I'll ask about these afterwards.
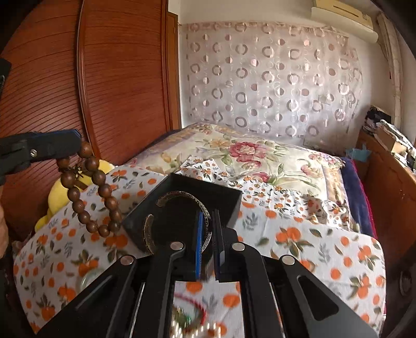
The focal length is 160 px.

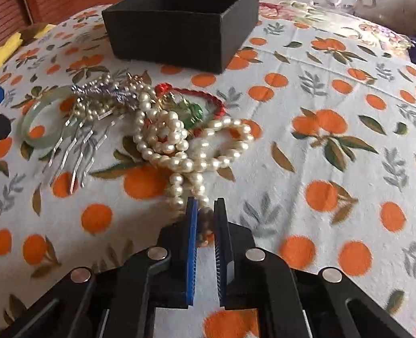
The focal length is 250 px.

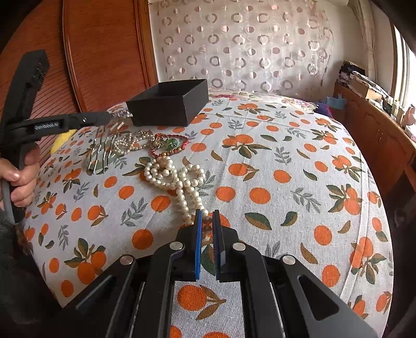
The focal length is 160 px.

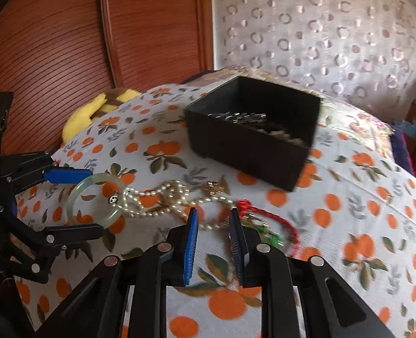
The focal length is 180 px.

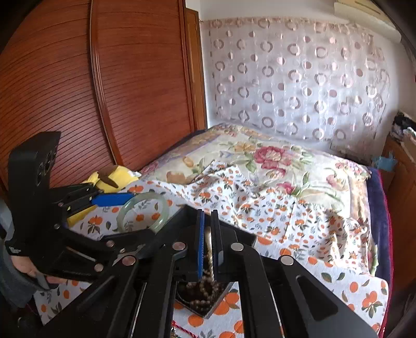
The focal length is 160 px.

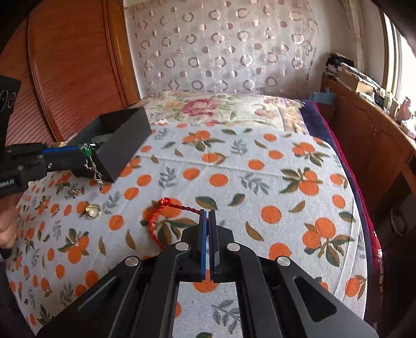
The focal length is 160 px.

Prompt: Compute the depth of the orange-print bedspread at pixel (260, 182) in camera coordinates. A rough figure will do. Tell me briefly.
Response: It's roughly 0.18 metres from the lens.

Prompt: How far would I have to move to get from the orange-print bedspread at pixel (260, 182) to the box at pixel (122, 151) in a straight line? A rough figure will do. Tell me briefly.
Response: I get 0.19 metres.

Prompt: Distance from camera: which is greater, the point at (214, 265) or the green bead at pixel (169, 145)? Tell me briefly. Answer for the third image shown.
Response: That's the green bead at pixel (169, 145).

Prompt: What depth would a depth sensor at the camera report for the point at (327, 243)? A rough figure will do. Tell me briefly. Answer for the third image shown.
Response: 0.10 metres or so.

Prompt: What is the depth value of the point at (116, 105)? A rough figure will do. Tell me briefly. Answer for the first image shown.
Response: 0.80 metres or so.

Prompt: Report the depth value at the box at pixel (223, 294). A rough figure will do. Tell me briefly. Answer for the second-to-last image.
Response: Somewhere near 0.15 metres.

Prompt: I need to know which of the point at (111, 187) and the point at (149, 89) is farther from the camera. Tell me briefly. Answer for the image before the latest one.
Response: Farther: the point at (149, 89)

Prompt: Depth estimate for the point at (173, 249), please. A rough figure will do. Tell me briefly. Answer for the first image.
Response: 0.08 metres.

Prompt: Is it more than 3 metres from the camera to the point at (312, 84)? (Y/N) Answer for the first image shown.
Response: N

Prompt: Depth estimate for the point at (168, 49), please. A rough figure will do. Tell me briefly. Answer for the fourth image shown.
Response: 0.87 metres from the camera.

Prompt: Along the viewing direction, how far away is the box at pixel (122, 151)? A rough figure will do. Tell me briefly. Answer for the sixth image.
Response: Around 0.21 metres.

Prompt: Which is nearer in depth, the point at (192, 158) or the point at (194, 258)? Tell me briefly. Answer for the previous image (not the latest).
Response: Looks like the point at (194, 258).

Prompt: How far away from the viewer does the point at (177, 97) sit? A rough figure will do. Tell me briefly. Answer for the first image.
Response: 2.06 metres from the camera.

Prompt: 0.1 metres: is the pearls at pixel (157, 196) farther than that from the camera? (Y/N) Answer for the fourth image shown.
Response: Y

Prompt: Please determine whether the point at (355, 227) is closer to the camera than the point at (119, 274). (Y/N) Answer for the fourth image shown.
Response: N

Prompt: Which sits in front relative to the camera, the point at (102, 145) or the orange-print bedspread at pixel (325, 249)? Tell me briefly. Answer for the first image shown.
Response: The orange-print bedspread at pixel (325, 249), I think.

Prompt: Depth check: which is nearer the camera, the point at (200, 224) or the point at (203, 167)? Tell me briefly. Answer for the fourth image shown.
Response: Should be the point at (200, 224).

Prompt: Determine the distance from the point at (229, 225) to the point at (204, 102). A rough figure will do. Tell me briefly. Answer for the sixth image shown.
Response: roughly 1.12 metres

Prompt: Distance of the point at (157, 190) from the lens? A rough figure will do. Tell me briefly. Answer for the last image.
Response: That's 0.18 metres.

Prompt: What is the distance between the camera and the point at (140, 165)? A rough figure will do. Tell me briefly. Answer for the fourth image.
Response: 0.20 metres.

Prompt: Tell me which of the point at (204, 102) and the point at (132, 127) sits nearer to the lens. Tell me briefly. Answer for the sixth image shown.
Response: The point at (132, 127) sits closer.

